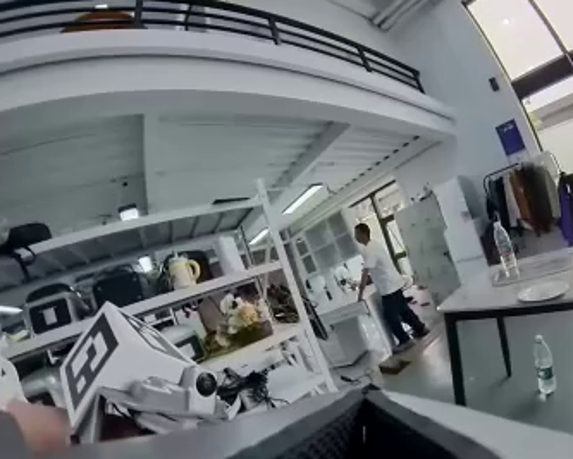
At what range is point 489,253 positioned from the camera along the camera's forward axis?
8.935 ft

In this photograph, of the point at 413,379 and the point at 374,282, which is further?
the point at 374,282

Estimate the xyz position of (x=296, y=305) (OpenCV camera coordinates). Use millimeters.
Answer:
(52, 468, 1584)

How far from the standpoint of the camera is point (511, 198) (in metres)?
2.36

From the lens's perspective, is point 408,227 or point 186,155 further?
point 408,227

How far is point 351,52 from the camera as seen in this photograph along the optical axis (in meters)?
2.97

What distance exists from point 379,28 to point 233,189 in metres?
3.86

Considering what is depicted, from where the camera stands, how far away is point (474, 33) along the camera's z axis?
281.8cm

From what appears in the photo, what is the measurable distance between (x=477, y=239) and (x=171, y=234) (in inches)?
135.01

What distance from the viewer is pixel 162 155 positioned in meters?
2.75

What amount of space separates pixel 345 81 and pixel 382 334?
2745mm

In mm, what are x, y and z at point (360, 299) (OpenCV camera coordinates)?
(796, 781, 2702)

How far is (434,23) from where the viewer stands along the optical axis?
3.35 m

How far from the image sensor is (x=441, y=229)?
11.144 feet

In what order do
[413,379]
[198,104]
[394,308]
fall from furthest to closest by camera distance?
1. [394,308]
2. [198,104]
3. [413,379]

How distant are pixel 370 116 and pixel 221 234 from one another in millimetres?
1879

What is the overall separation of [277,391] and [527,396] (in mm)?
1475

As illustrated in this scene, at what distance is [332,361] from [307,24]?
13.610 ft

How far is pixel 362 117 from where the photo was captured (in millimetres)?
2529

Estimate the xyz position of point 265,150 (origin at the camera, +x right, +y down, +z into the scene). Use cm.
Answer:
(-27.6, -98.3, 329.1)

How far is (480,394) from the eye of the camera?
3.290 feet

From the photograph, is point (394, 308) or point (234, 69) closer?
point (234, 69)

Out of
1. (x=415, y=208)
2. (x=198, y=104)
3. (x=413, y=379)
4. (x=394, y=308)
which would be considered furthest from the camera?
(x=415, y=208)
